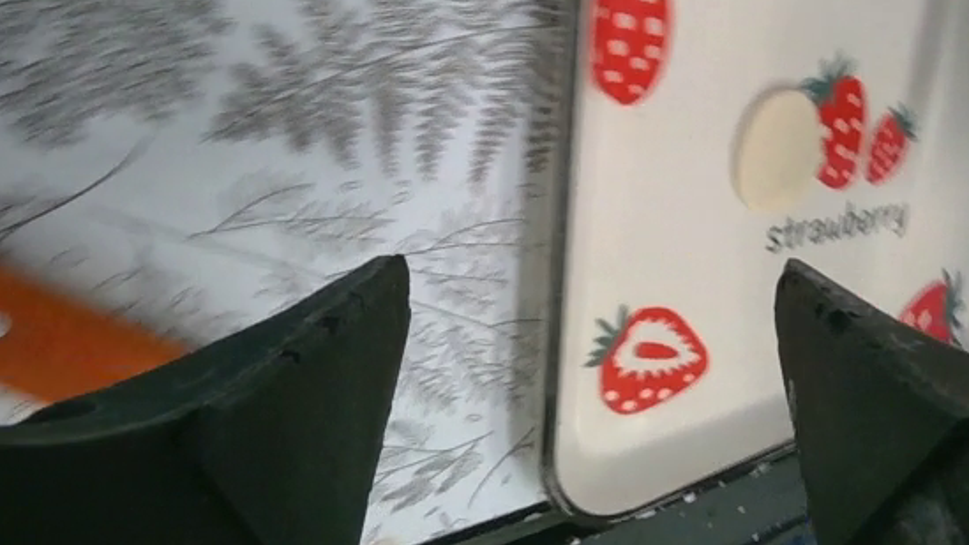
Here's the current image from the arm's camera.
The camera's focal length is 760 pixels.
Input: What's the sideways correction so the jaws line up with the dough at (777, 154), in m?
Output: From here, 0.079 meters right.
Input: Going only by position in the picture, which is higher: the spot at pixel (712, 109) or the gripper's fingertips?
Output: In the picture, the spot at pixel (712, 109) appears higher than the gripper's fingertips.
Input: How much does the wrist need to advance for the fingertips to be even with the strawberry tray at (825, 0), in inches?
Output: Around 7.2 inches forward.
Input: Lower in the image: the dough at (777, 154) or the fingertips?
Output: In the image, the fingertips appear lower than the dough at (777, 154).
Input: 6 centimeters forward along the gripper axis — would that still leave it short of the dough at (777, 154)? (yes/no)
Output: yes
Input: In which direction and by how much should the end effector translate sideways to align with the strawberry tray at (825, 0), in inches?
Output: 3.9 inches right, roughly.
